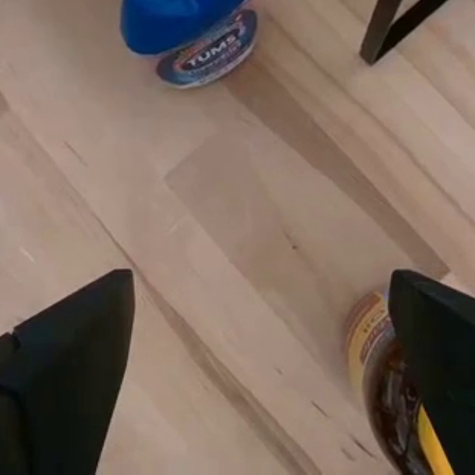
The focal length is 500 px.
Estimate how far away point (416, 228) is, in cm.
28.6
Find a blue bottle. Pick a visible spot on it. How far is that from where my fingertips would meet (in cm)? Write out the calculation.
Where the fingertips would meet: pixel (269, 286), depth: about 10.9 cm
Blue bottle: pixel (188, 11), depth: about 22.4 cm
Ahead = object depth - fingertip depth = 22.4 - 10.9 = 11.5 cm
Right of the fingertips: about -2.5 cm
Down from the fingertips: about -10.5 cm
Straight-line distance = sqrt(ahead^2 + right^2 + down^2) = sqrt(11.5^2 + (-2.5)^2 + (-10.5)^2) = 15.8 cm
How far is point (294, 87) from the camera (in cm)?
30.1
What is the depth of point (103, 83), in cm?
31.8
